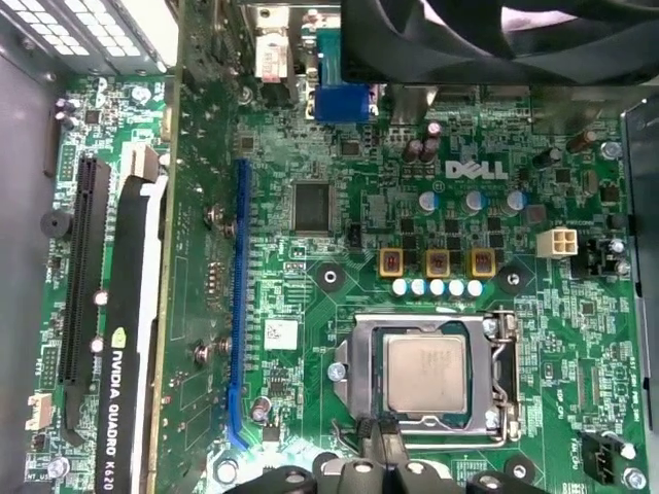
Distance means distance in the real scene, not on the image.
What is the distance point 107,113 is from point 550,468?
0.236 m

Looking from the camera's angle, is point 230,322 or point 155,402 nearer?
point 155,402

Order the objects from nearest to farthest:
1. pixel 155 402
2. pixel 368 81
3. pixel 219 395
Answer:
1. pixel 155 402
2. pixel 368 81
3. pixel 219 395

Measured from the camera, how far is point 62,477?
0.515 feet

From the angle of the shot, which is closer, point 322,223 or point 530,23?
point 530,23

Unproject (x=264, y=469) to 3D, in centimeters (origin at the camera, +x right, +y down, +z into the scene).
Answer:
(-2.6, 8.6, 15.9)

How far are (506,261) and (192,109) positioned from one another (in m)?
0.132

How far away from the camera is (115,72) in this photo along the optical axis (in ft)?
0.578

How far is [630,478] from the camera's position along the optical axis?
15.8 centimetres

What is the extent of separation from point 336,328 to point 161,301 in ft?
0.277

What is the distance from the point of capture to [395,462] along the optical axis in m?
0.115

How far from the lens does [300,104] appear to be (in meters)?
0.175

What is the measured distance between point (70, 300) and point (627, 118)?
25.0 centimetres

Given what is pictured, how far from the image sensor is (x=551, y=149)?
165mm

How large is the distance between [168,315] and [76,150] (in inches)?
4.71

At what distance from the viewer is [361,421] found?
153mm

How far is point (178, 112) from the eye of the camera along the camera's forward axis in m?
0.101

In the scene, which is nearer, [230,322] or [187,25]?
[187,25]

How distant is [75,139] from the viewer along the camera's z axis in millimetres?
174

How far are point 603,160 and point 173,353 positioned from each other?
0.610 ft

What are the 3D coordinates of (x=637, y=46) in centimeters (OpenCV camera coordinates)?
(8.4, -5.6, 11.1)

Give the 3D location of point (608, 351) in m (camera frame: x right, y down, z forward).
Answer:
(0.115, 0.041, 0.166)

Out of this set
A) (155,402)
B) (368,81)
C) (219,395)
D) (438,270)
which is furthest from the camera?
(438,270)
